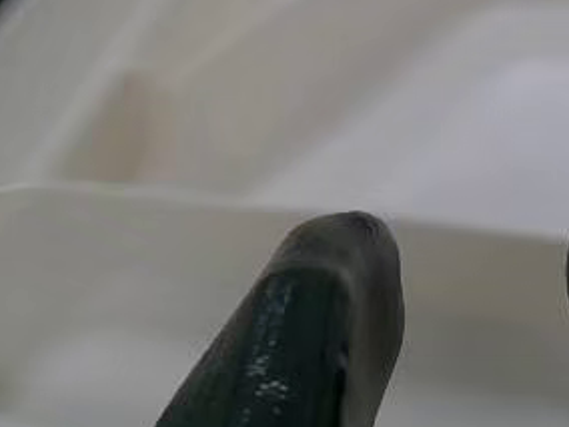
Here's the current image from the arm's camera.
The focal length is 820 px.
Of the spot at pixel (x=391, y=331) and the spot at pixel (x=317, y=163), the one in front from the camera's view is the spot at pixel (x=391, y=331).
Of the spot at pixel (x=345, y=147) and the spot at pixel (x=359, y=213), the one in front from the camera's view is the spot at pixel (x=359, y=213).
The z-distance from the camera to the spot at pixel (x=309, y=323) is 70 millimetres.
The spot at pixel (x=323, y=311) lies at roughly 71 millimetres from the camera.
The spot at pixel (x=345, y=147) lies at a distance from the spot at pixel (x=317, y=163) of about 7 millimetres.
